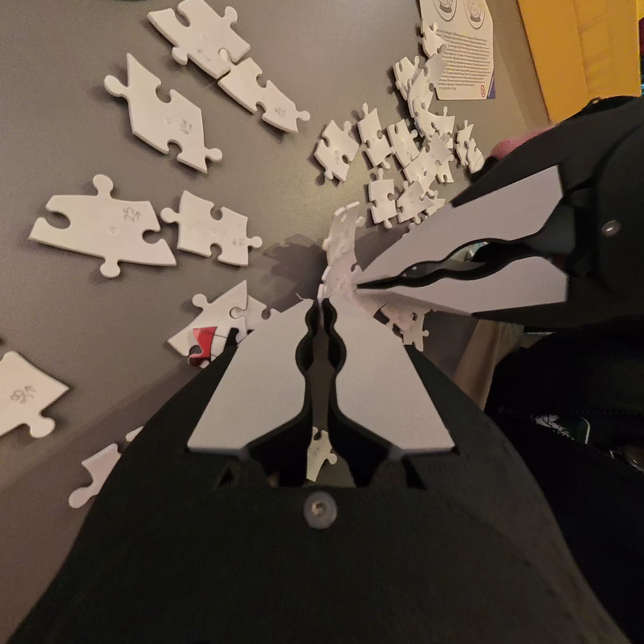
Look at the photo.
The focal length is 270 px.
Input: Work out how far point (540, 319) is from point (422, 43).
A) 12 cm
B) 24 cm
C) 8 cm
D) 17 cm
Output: B) 24 cm
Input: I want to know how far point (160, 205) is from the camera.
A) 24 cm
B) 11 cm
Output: B) 11 cm
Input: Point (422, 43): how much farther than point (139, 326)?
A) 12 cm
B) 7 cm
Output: A) 12 cm
